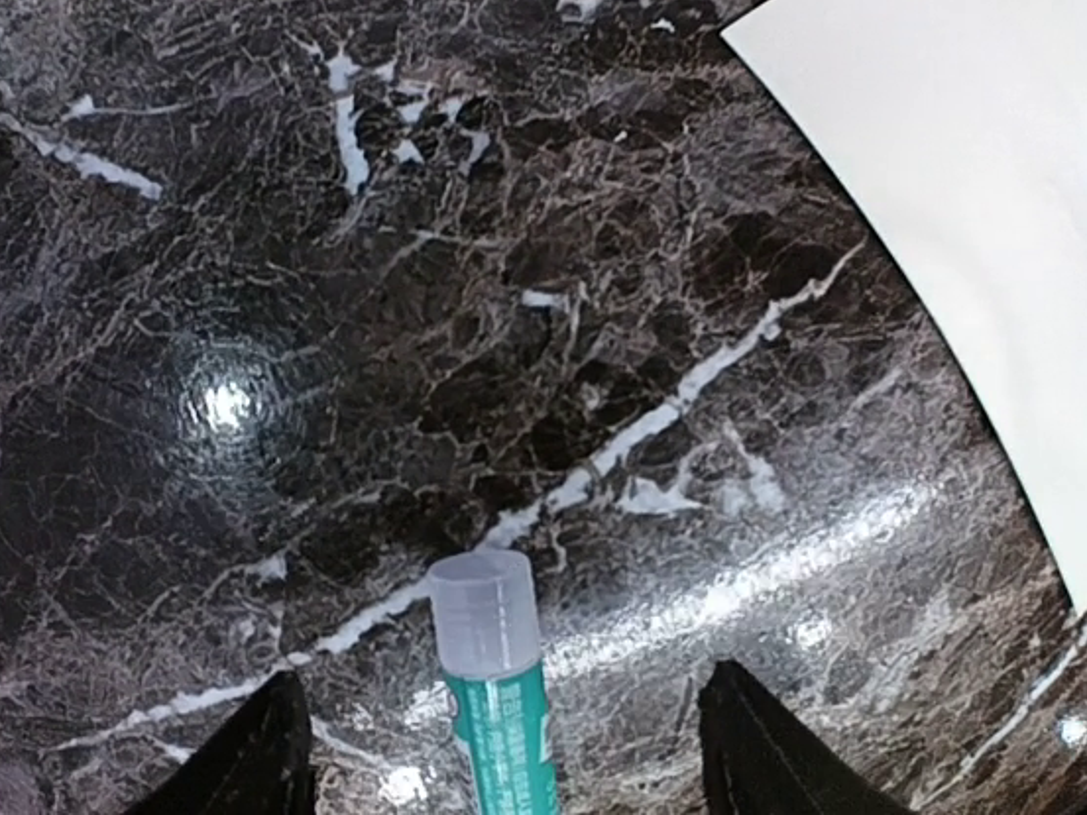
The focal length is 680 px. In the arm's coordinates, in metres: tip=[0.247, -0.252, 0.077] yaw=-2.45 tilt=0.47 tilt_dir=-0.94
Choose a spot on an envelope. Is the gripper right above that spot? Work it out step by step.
Envelope: pixel (952, 59)
Spot straight below the gripper: (501, 614)
Offset right in the image ~ 0.141 m
Offset up in the image ~ 0.142 m
Image right, in the arm's axes = (cos(yaw), sin(yaw)) = (cos(-2.45), sin(-2.45)) = (-0.770, -0.638)
Image up, in the arm's axes = (-sin(yaw), cos(yaw)) = (0.638, -0.770)
Move = offset right * image right + offset up * image up = 0.141 * (-0.770, -0.638) + 0.142 * (0.638, -0.770) = (-0.018, -0.199) m
Target = tip + move = (0.247, -0.252) + (-0.018, -0.199) = (0.229, -0.451) m
Distance to move = sqrt((-0.018)**2 + (-0.199)**2) = 0.200 m
Lined up (within 0.02 m)? 0.200 >= 0.02, so no
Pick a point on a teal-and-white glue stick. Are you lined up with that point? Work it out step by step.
Teal-and-white glue stick: pixel (480, 590)
Spot straight below the gripper: (501, 614)
Offset right in the image ~ -0.004 m
Offset up in the image ~ 0.006 m
Image right, in the arm's axes = (cos(yaw), sin(yaw)) = (cos(-2.45), sin(-2.45)) = (-0.770, -0.638)
Image up, in the arm's axes = (-sin(yaw), cos(yaw)) = (0.638, -0.770)
Move = offset right * image right + offset up * image up = -0.004 * (-0.770, -0.638) + 0.006 * (0.638, -0.770) = (0.007, -0.002) m
Target = tip + move = (0.247, -0.252) + (0.007, -0.002) = (0.254, -0.254) m
Distance to move = sqrt(0.007**2 + (-0.002)**2) = 0.007 m
Lined up (within 0.02 m)? 0.007 < 0.02, so yes
